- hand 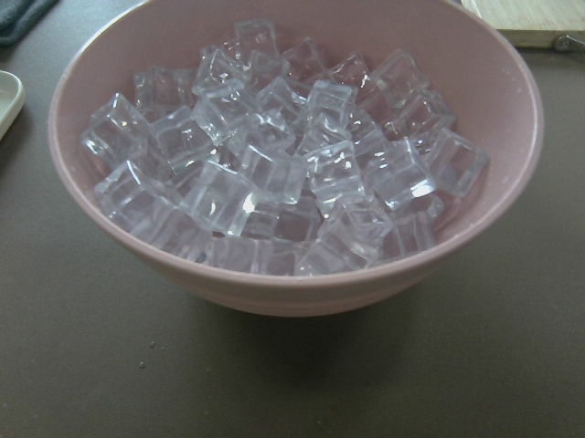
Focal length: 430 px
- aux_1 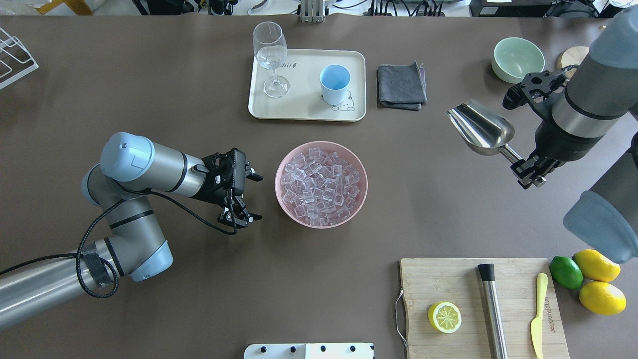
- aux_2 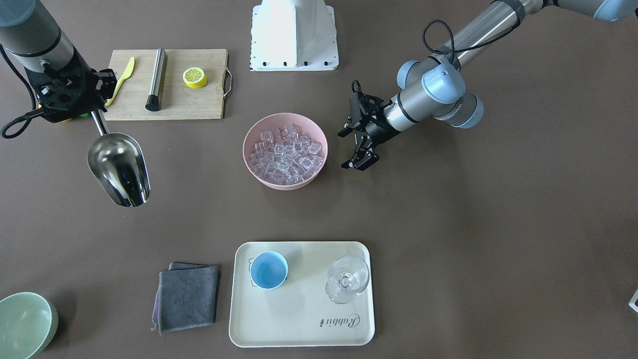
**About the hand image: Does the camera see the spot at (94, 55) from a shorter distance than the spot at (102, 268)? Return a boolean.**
true

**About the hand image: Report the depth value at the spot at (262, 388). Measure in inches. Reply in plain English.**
8.2 in or so.

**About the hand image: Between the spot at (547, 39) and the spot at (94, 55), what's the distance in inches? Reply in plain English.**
Just about 13.8 in.

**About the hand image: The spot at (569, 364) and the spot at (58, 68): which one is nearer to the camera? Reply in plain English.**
the spot at (569, 364)

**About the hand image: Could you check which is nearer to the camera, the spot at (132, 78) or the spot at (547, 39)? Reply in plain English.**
the spot at (132, 78)

